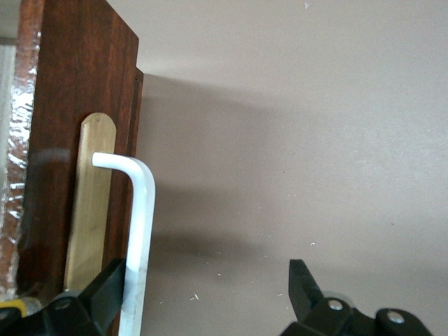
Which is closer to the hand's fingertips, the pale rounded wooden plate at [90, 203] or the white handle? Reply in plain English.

Among the pale rounded wooden plate and the white handle, the end effector's fingertips are closer to the white handle.

